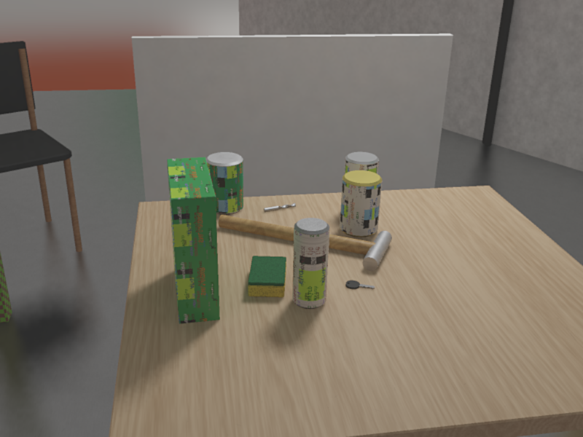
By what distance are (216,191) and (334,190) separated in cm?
56.9

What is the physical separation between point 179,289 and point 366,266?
0.339 meters

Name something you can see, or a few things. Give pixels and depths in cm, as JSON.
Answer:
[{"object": "hammer", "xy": [335, 242], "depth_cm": 114.6}, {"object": "can", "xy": [360, 203], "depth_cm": 117.5}, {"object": "sponge", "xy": [267, 276], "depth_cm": 101.6}]

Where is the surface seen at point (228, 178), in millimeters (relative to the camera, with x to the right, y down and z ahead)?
(-124, -79, 1253)

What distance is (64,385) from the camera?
201.5cm

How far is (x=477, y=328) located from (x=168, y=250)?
54.6 centimetres

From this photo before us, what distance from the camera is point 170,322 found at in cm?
94.4

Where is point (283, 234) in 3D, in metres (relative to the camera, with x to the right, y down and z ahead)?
(-0.015, 0.030, 1.178)

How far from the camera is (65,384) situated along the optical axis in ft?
6.621

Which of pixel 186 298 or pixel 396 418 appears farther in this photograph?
pixel 186 298

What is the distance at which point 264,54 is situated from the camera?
158.0 cm

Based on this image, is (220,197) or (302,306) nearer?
(302,306)

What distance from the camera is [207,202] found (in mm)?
867

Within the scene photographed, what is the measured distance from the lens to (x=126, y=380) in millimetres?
823

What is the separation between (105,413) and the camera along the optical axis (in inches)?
75.05

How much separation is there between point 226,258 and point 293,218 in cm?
20.5

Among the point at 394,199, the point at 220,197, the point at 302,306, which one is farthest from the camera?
the point at 394,199

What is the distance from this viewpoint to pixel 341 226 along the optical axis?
122.2cm
